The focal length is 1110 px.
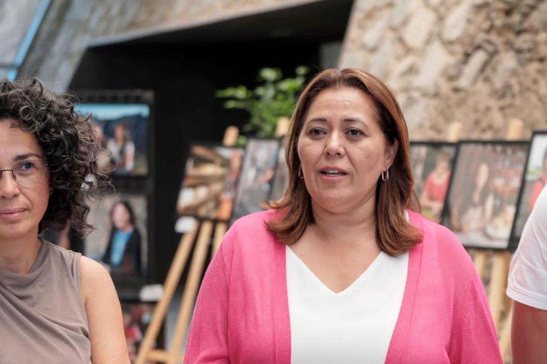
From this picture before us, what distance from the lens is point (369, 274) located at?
213cm

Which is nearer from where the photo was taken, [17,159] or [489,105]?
[17,159]

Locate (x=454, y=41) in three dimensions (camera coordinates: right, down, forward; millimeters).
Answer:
(964, -751, 5940)

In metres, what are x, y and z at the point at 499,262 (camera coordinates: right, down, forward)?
(0.84, 0.30, 4.08)

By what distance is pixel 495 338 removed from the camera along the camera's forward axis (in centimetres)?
219

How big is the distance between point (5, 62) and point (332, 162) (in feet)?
37.4

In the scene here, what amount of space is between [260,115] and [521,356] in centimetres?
621

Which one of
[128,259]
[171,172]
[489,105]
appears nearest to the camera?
[489,105]

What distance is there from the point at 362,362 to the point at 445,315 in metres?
0.19

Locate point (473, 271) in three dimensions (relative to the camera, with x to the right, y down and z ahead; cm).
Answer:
(39, 18, 217)

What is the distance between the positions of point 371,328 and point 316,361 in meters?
0.12

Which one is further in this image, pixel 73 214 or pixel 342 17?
pixel 342 17

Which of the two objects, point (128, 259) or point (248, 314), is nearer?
point (248, 314)

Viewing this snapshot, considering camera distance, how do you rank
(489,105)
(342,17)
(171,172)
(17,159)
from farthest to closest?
(171,172) → (342,17) → (489,105) → (17,159)

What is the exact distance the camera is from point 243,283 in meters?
2.13

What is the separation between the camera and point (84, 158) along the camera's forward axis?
84.3 inches

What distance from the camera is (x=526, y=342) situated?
2293mm

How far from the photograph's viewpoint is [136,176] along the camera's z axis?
6835 mm

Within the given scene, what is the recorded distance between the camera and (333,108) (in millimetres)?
2172

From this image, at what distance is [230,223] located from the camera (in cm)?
612

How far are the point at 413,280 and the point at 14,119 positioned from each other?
806 mm

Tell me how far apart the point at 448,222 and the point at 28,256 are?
2529 millimetres

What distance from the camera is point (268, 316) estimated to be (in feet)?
6.83
